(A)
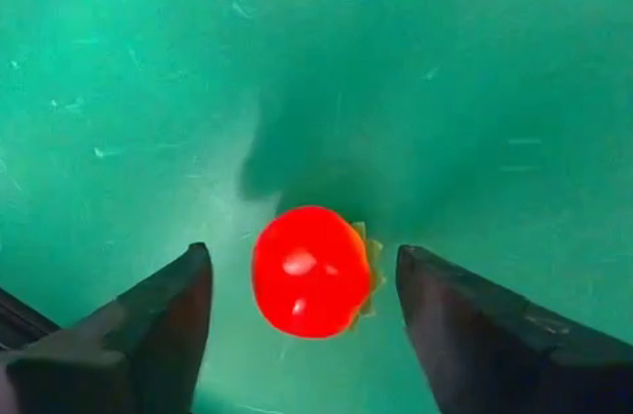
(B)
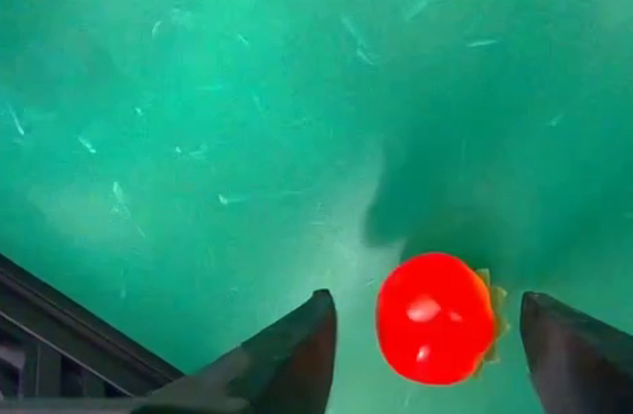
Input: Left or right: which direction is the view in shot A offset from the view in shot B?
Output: right
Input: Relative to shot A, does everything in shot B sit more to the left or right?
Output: right
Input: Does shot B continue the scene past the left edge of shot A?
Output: yes
